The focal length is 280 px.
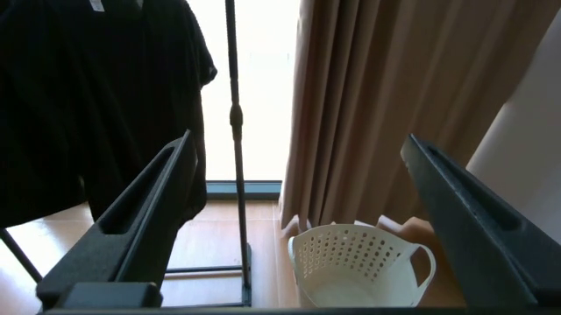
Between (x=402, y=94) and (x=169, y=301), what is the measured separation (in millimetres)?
1164

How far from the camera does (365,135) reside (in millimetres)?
1080

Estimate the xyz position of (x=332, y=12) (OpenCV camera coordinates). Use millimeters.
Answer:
(155, -429, 825)

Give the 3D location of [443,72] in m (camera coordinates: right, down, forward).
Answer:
(0.572, -0.301, 0.977)

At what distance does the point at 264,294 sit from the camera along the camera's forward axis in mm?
1147

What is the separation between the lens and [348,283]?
1.14m

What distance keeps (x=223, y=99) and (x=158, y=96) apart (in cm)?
61.3

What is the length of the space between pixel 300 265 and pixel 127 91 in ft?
2.57

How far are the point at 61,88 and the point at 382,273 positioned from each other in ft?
3.68

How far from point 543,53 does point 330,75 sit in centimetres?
71.4

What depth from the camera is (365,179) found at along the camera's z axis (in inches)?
46.30

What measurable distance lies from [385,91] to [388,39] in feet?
0.55

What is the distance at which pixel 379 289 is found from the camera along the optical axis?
1.07m

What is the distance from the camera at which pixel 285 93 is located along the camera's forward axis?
125.0 centimetres

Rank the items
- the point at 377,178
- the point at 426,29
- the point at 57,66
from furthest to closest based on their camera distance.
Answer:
the point at 377,178 > the point at 426,29 > the point at 57,66

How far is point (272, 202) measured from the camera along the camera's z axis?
153.4cm

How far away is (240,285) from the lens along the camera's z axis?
1.15m

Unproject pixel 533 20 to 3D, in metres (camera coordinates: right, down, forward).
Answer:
(0.818, -0.446, 0.903)

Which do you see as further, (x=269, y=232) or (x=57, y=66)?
(x=269, y=232)

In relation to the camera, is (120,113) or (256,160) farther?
(256,160)

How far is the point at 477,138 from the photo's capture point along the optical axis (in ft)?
3.75

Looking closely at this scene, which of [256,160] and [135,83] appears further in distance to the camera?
[256,160]

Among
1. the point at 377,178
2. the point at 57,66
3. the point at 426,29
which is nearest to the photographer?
the point at 57,66
